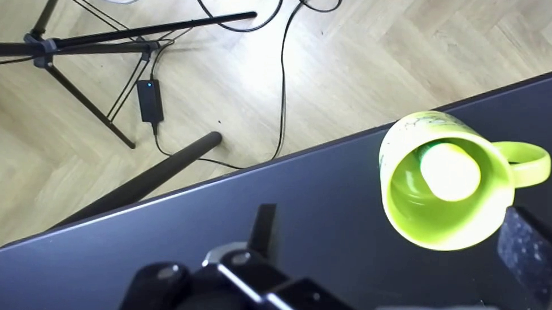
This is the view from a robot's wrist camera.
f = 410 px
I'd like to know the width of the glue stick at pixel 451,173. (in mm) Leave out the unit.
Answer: 31
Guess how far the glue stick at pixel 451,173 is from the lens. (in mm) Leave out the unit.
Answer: 248
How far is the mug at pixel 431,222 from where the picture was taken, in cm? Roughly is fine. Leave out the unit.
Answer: 31
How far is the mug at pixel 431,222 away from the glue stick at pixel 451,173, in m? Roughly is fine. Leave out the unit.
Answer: 0.07
